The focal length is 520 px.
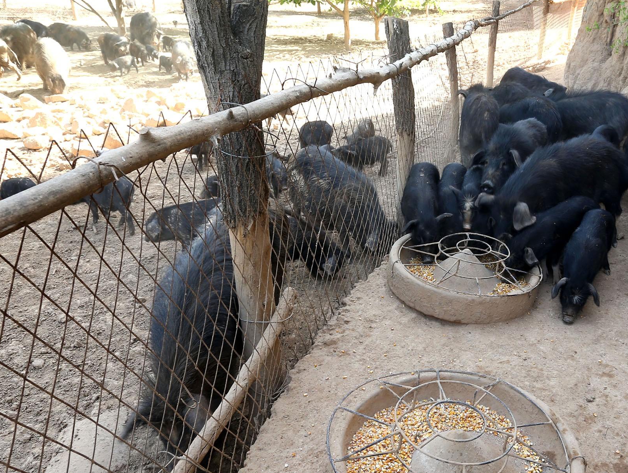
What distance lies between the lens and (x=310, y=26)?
874 inches

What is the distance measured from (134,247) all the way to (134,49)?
37.5ft

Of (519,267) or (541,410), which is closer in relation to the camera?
(541,410)

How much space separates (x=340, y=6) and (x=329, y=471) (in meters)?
25.6

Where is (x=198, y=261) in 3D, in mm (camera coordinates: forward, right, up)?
(3772, -830, -179)

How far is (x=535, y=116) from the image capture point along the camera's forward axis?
675 centimetres

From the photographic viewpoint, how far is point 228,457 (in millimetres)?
2790

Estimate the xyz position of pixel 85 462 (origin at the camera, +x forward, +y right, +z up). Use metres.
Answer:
(3.17, -1.37, -1.35)

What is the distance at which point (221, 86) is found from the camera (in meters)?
2.79

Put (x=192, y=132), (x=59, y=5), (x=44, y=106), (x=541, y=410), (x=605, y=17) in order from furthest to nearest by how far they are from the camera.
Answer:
(x=59, y=5) → (x=44, y=106) → (x=605, y=17) → (x=541, y=410) → (x=192, y=132)

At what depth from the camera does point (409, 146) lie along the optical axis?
5.40 metres

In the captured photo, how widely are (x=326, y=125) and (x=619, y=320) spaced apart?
487 centimetres

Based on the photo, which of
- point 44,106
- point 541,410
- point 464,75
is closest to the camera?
point 541,410

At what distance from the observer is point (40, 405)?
3.65 metres

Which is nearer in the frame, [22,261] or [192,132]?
[192,132]

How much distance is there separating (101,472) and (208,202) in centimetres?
271

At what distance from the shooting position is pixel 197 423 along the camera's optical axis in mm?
2886

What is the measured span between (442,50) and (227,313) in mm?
3453

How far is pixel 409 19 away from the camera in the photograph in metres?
24.5

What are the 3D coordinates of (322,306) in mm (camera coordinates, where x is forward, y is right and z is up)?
(4318, 77, -580)

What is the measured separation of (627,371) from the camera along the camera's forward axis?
3.36 m

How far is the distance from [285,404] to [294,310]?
1.04 metres
